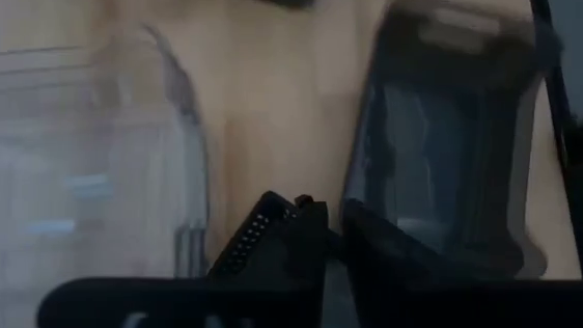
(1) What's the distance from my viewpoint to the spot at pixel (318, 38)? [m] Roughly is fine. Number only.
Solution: 0.34
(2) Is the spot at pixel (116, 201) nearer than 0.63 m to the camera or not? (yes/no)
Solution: yes
